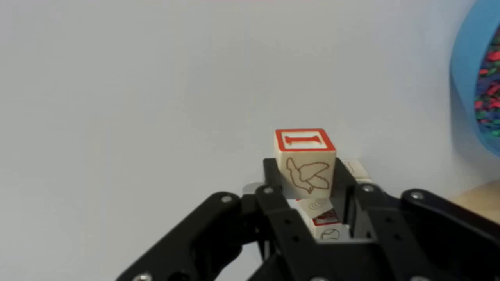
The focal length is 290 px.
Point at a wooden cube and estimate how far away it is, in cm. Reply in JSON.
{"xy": [308, 177], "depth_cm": 14.9}
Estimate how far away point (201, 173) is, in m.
0.282
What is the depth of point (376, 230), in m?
0.093
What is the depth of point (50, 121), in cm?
24.4
